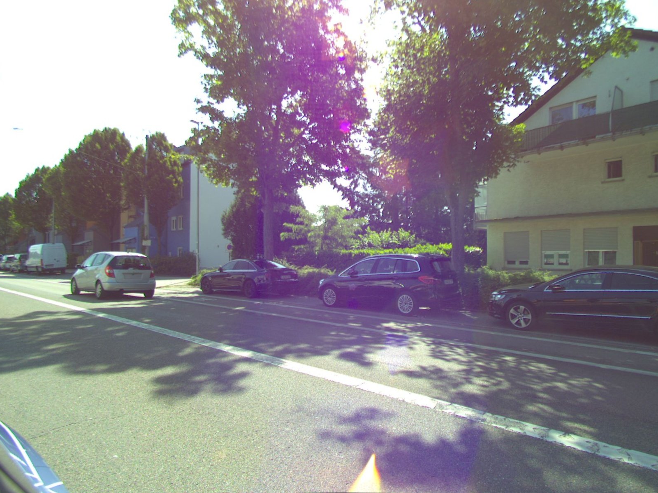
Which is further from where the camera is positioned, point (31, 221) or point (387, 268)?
point (31, 221)

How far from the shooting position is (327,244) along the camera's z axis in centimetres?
2266

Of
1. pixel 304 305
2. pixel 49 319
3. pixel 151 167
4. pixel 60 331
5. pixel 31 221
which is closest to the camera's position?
pixel 60 331

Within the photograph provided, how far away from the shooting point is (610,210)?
16.2 meters

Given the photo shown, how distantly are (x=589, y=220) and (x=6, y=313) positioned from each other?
2012 cm

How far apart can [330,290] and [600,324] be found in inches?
283

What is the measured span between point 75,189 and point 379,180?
27256 millimetres

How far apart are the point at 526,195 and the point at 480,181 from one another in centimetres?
744

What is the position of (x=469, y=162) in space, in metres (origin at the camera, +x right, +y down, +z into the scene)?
(4.27, -2.46, 12.24)

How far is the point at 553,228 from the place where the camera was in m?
17.8

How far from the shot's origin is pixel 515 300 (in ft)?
28.9

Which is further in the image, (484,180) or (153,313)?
(484,180)

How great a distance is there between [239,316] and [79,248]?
51768 mm

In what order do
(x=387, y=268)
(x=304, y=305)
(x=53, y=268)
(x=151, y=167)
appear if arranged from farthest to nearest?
(x=53, y=268), (x=151, y=167), (x=304, y=305), (x=387, y=268)

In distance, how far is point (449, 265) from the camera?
1119cm

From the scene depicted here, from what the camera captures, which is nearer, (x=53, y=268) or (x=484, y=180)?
(x=484, y=180)

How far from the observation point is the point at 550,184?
17997 mm

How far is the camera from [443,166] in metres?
12.7

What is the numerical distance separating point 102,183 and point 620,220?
41.0 metres

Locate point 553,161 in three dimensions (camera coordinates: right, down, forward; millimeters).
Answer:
(10045, -3713, 17921)

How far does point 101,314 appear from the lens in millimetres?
10310

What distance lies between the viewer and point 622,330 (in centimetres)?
739

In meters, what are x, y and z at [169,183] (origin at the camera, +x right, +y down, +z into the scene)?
(-12.15, -4.69, 31.91)
